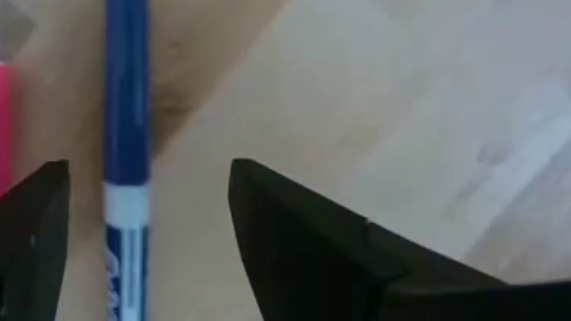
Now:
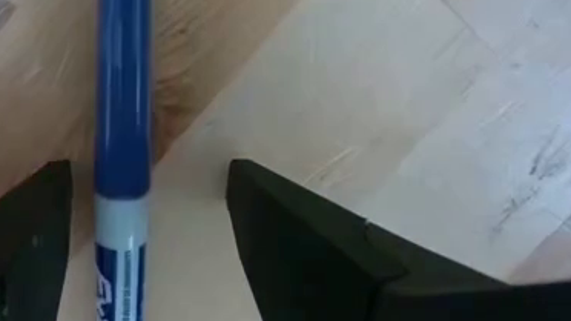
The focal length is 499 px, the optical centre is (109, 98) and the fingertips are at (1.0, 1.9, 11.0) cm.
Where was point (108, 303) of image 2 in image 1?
[116, 277]
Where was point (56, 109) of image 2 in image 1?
[71, 110]
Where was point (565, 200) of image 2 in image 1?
[512, 183]
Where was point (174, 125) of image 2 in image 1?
[171, 123]
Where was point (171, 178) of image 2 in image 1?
[171, 168]
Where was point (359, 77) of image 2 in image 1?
[325, 85]
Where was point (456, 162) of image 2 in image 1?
[416, 154]
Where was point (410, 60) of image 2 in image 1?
[366, 72]
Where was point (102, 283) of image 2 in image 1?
[110, 258]
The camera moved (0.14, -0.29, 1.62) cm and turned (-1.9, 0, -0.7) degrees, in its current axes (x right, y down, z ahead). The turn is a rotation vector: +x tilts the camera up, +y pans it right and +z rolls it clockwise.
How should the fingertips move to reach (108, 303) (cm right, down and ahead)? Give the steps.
Match in image 1: (116, 277)
Lens distortion: small
With the camera's turn undone = (116, 277) rotated by (1.9, 0, 0.7) degrees = (114, 259)
Disparity in y = 259 - 303 = -44 px
Pixels from centre = 259 - 98 = 161 px
Depth = (focal length · move down - pixels from centre · move ahead) / disparity = (499 · (-0.29) - 161 · 1.62) / (-44) = (-144.71 - 260.82) / (-44) = -405.53 / (-44) = 9.2 cm
Right of the camera = (x - centre x) · depth / focal length = (108 - 109) · 9.2 / 499 = 0.0 cm
Down from the camera = (y - centre y) · depth / focal length = (303 - 98) · 9.2 / 499 = 3.8 cm
Offset = (right, down, depth) - fingertips = (0.0, 3.8, 9.2) - (1.0, 1.9, 11.0) = (-1.0, 1.9, -1.8) cm
Between the fingers? maybe
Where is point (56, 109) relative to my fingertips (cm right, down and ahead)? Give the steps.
Match in image 1: (71, 110)
Lens distortion: small
With the camera's turn undone = (71, 110) rotated by (1.9, 0, 0.7) degrees = (71, 93)
Disparity in y = 93 - 109 = -16 px
Pixels from centre = 93 - 98 = -5 px
Depth = (focal length · move down - pixels from centre · move ahead) / disparity = (499 · (-0.29) - (-5) · 1.62) / (-16) = (-144.71 - (-8.1)) / (-16) = -136.61 / (-16) = 8.5 cm
Right of the camera = (x - centre x) · depth / focal length = (56 - 109) · 8.5 / 499 = -0.9 cm
Down from the camera = (y - centre y) · depth / focal length = (109 - 98) · 8.5 / 499 = 0.2 cm
Offset = (right, down, depth) - fingertips = (-0.9, 0.2, 8.5) - (1.0, 1.9, 11.0) = (-1.9, -1.7, -2.5) cm
Between the fingers? no
